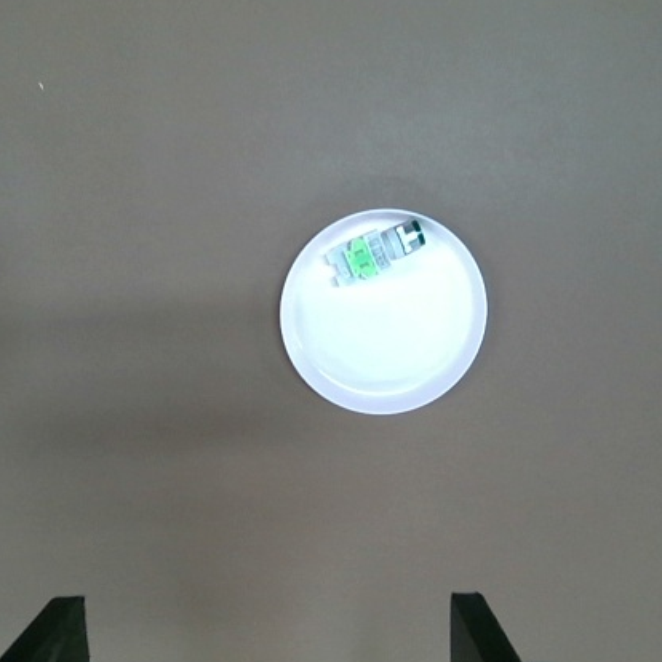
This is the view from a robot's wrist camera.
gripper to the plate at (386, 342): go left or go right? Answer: Should be right.
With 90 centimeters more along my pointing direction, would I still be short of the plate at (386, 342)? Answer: No.
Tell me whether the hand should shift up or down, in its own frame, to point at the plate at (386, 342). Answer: It's up.
